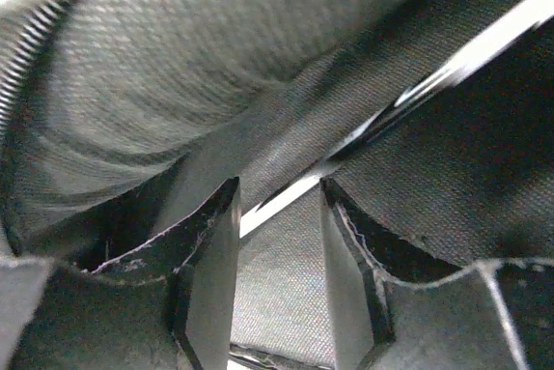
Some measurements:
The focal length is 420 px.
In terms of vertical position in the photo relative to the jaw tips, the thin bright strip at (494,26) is further up.
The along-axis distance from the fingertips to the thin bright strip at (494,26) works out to 0.03 m.
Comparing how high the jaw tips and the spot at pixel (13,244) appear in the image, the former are higher.
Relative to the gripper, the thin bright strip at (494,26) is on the right.
